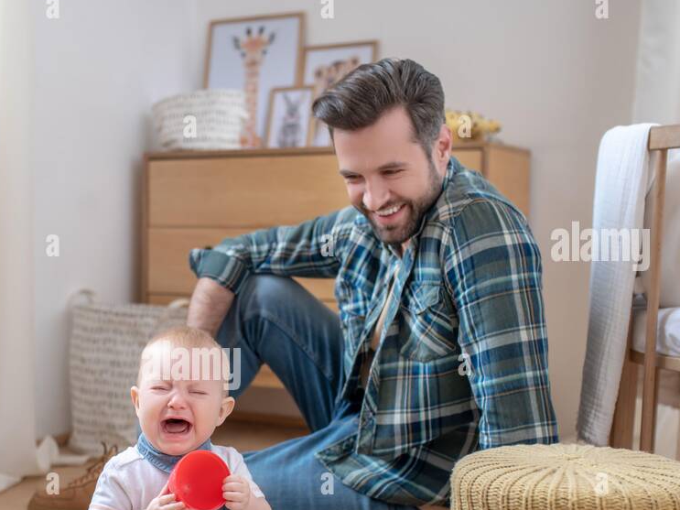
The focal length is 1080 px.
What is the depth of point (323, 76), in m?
3.158
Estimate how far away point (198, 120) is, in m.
3.080
